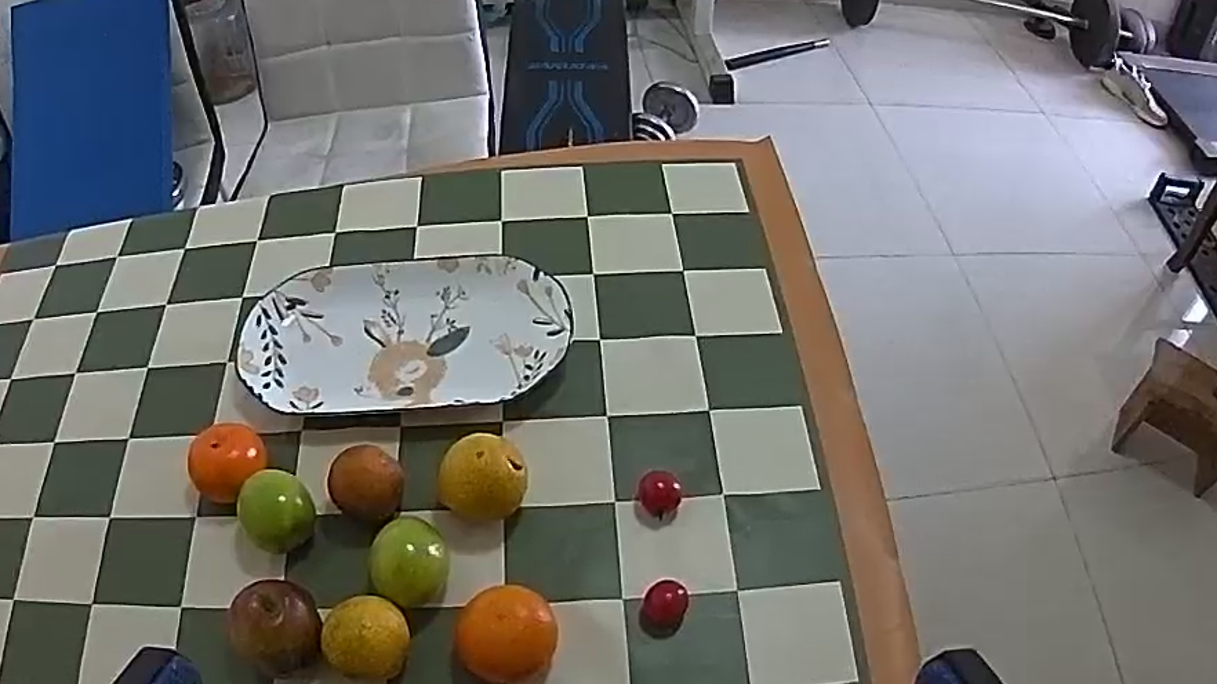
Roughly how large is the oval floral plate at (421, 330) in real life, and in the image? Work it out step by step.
Actual size ≈ 28.3 cm
Edge pixels: (238, 346), (571, 323)
Size in the image = √((571 − 238)² + (346 − 323)²) = 334 px
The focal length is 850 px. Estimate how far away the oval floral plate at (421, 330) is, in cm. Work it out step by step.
Distance = focal length × actual size ÷ size in the image = 850 × 28.3 ÷ 334 = 72.0 cm
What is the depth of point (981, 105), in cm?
213.5
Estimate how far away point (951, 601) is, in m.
1.302
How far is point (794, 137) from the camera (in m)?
2.015
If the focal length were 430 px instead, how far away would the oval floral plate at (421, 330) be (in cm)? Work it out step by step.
Distance = focal length × actual size ÷ size in the image = 430 × 28.3 ÷ 334 = 36.4 cm
